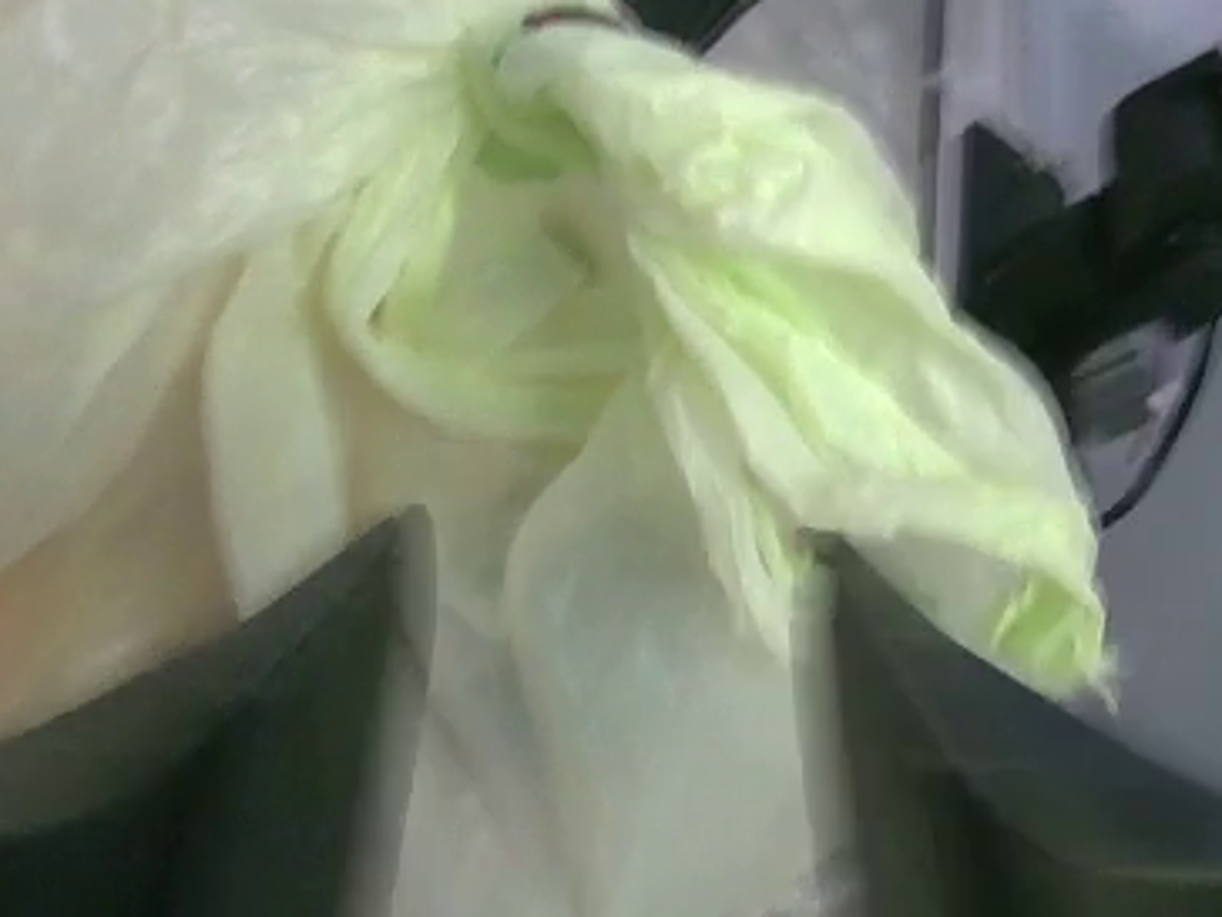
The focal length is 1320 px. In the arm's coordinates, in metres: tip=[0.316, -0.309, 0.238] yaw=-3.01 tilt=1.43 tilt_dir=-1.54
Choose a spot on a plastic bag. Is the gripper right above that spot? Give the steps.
Plastic bag: pixel (209, 240)
Where the gripper would land: (105, 850)
Error right in the image ≈ -0.038 m, after correcting for the viewing angle (in raw pixels, the point is right of the landing spot)
Error up in the image ≈ 0.067 m
Image right, in the arm's axes = (cos(yaw), sin(yaw)) = (cos(-3.01), sin(-3.01)) = (-0.991, -0.131)
Image up, in the arm's axes = (-sin(yaw), cos(yaw)) = (0.131, -0.991)
Move = error right · image right + error up · image up = -0.038 · (-0.991, -0.131) + 0.067 · (0.131, -0.991) = (0.046, -0.061) m
Goal = tip + move = (0.316, -0.309) + (0.046, -0.061) = (0.362, -0.370) m
Distance to move = √(0.046² + (-0.061)²) = 0.076 m
Lined up (within 0.02 m)? 0.076 ≥ 0.02, so no
